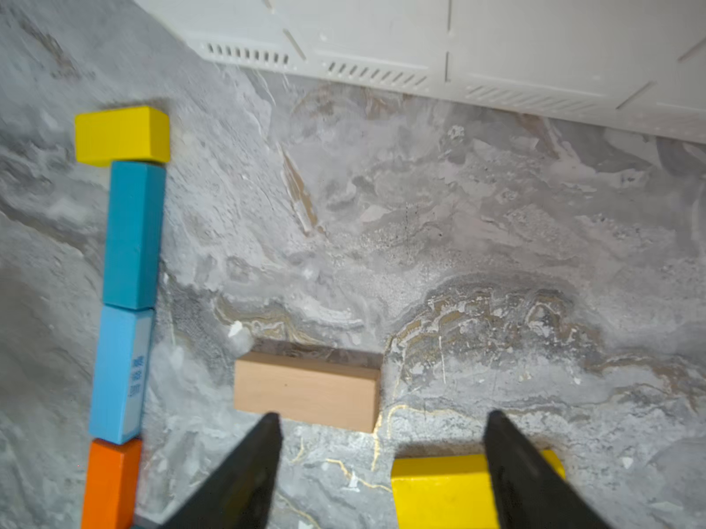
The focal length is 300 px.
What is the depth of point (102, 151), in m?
0.20
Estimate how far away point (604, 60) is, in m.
0.11
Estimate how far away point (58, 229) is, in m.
0.23
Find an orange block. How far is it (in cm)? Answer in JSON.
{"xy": [112, 461], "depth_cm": 20.6}
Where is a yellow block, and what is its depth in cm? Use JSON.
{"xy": [127, 133], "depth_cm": 19.6}
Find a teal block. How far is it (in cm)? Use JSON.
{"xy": [136, 199], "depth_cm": 19.7}
